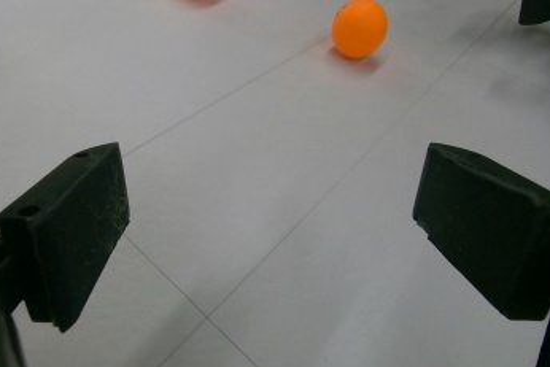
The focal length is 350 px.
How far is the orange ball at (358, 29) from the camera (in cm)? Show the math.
Physical span ≈ 3.8 cm
Edges: (333, 29), (387, 29)
Apparent span = 387 - 333 = 54 px
Depth = focal length * physical span / apparent span = 350 * 3.8 / 54 = 24.6 cm
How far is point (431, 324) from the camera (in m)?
0.143
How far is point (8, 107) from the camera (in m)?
0.195
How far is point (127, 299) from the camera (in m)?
0.135
